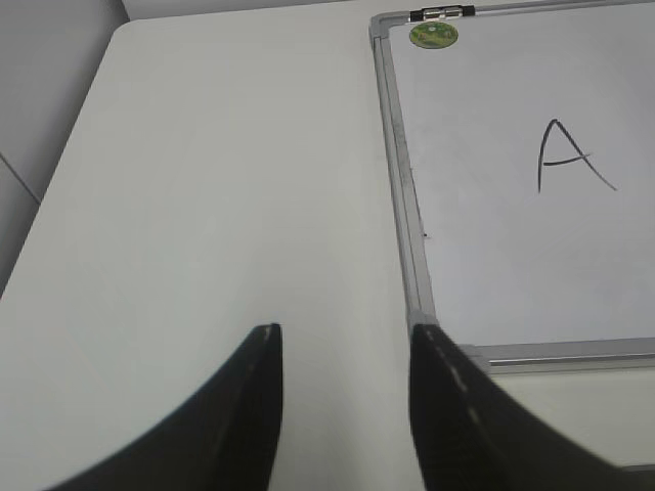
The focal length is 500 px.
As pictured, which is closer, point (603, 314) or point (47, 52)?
point (603, 314)

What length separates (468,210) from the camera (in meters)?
0.426

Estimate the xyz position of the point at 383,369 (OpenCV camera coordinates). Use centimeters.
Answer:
(3.9, 9.8, 35.1)

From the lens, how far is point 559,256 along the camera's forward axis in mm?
391

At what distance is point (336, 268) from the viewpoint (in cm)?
40.6

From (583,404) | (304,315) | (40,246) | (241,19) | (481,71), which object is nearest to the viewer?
(583,404)

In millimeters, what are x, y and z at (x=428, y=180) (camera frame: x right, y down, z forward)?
(90, -43, 450)

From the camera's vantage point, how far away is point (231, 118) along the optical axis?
0.533m

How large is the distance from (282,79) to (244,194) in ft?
0.569

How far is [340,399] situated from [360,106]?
30.6 centimetres

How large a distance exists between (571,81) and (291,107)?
0.287m

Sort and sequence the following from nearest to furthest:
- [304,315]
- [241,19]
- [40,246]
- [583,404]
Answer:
[583,404] < [304,315] < [40,246] < [241,19]

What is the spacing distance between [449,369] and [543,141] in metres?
0.424

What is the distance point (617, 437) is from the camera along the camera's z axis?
1.027 feet

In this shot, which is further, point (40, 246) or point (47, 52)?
point (47, 52)

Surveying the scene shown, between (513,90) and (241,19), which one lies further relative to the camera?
(241,19)

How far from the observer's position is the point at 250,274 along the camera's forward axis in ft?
1.343

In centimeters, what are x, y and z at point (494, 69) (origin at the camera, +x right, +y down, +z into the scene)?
(17.7, -16.9, 53.7)

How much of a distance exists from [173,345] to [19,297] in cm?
14.5

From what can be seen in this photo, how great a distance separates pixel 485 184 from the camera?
44.1 cm

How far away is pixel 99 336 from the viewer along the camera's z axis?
38.6 centimetres

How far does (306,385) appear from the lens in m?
0.349

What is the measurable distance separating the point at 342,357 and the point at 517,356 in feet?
0.392
